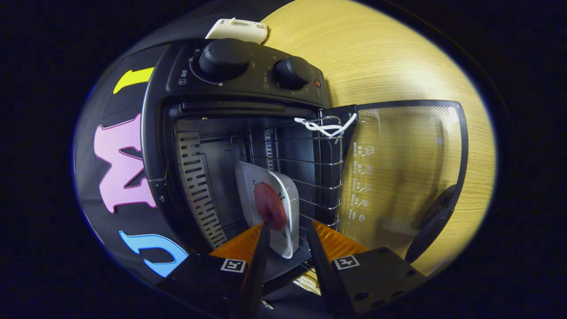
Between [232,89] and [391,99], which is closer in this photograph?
[232,89]

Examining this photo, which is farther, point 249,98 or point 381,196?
point 381,196

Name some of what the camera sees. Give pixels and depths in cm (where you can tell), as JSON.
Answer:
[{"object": "black toaster oven", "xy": [248, 88], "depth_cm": 8.8}, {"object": "white cord", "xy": [325, 130]}, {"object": "white plate", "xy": [248, 186]}, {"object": "wire rack", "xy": [325, 177]}, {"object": "wooden table", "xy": [376, 57]}]

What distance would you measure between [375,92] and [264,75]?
4.99 inches

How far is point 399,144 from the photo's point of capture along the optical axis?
4.67 inches

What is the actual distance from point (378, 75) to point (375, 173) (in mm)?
141

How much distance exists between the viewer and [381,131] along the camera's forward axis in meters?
0.130

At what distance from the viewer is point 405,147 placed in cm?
11.4

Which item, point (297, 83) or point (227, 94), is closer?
point (227, 94)

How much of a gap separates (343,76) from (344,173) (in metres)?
0.147

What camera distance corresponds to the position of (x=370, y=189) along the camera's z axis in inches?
5.71

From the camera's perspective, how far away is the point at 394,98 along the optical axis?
110 mm

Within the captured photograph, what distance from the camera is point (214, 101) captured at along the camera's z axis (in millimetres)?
81

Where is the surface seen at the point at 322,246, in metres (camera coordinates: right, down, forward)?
(0.027, 0.074, 0.088)

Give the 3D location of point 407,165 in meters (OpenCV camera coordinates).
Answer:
(0.132, 0.005, 0.114)

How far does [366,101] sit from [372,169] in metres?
0.093

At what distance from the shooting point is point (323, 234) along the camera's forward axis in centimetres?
11.1

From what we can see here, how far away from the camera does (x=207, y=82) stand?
6.9 cm
